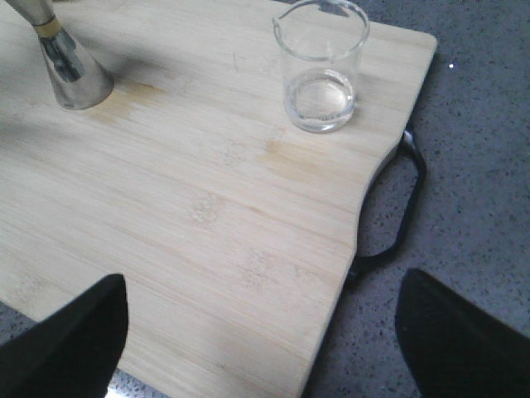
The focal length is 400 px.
Taken left-right from the claw, the black handle is located 49 millimetres to the right.
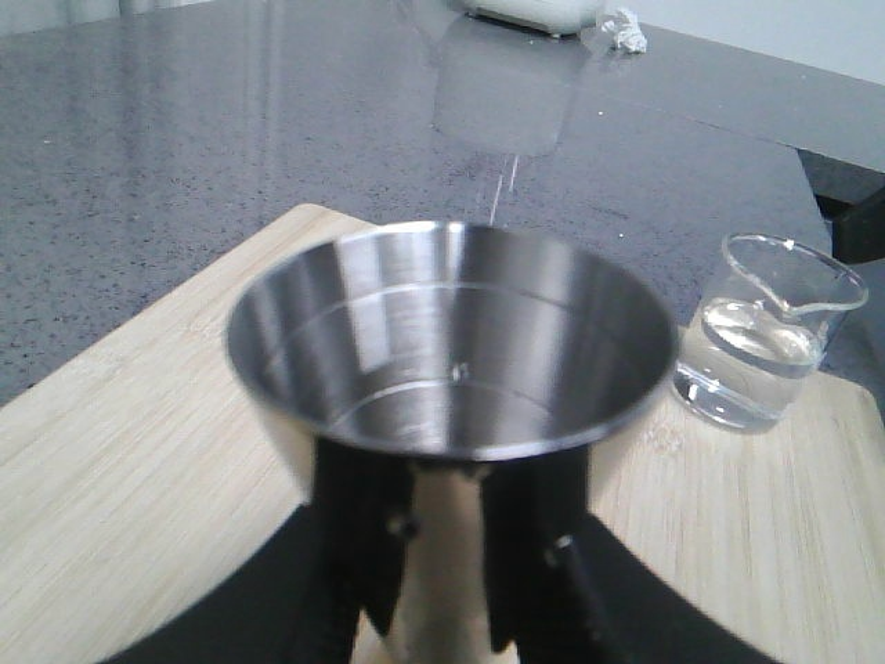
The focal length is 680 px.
Taken left-right from the claw, the cup at (x=776, y=303) is located 122 millimetres to the right.
